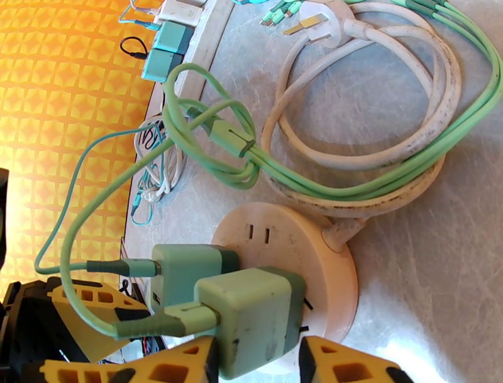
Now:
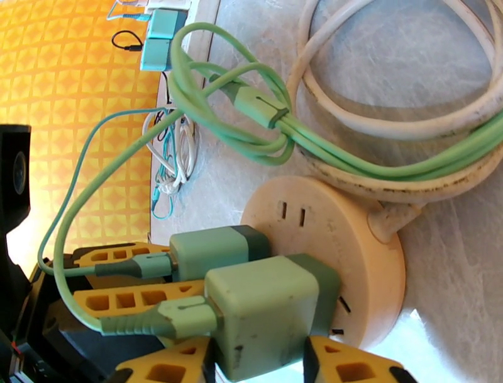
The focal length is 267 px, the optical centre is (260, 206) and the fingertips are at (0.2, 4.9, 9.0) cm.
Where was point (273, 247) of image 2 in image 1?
[241, 263]
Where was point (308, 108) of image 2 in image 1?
[281, 145]
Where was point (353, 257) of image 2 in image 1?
[311, 263]
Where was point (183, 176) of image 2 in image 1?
[167, 186]
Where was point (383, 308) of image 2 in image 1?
[340, 305]
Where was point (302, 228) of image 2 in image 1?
[267, 245]
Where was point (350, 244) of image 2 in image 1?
[308, 250]
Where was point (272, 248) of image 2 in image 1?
[241, 264]
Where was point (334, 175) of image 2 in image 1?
[296, 197]
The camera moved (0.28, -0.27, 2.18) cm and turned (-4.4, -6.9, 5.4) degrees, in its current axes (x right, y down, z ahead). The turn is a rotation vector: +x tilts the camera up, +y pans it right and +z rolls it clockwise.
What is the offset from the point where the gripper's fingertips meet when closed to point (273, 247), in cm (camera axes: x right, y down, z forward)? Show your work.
In image 1: (241, 263)
Lens distortion: small
With the camera's turn undone = (241, 263) rotated by (4.4, 6.9, -5.4) degrees = (278, 242)
Disparity in x = 278 - 273 = 5 px, too small to triangulate
Depth by eye ≈ 13.2 cm
Right of the camera = (x - centre x) · depth / focal length = (273 - 260) · 13.2 / 267 = 0.6 cm
Down from the camera = (y - centre y) · depth / focal length = (247 - 206) · 13.2 / 267 = 2.0 cm
From the fingertips = (right, down, depth) - fingertips = (0.6, 2.0, 13.2) - (0.2, 4.9, 9.0) = (0.4, -2.9, 4.2) cm
Is that point where the fingertips would close? no
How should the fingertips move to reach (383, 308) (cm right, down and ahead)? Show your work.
In image 1: (340, 305)
Lens distortion: too large to triangulate
Depth by eye ≈ 8.8 cm
Right of the camera ≈ 4.7 cm
Down from the camera ≈ 3.9 cm
From the fingertips = (right, down, depth) - fingertips = (4.7, 3.9, 8.8) - (0.2, 4.9, 9.0) = (4.5, -1.0, -0.2) cm
Is that point where the fingertips would close? maybe
